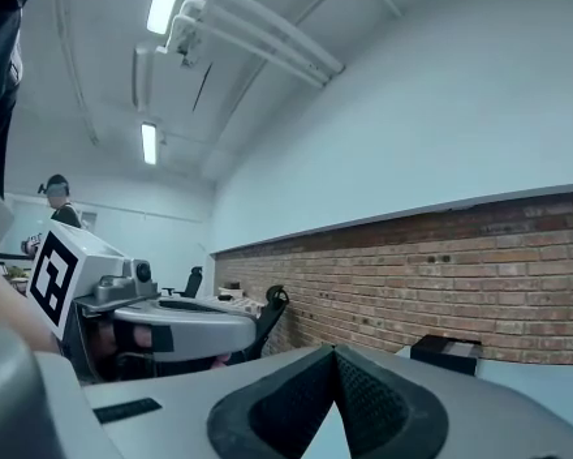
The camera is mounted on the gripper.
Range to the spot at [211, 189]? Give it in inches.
183.2 inches
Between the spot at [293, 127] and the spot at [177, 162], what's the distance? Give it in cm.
317.1 centimeters
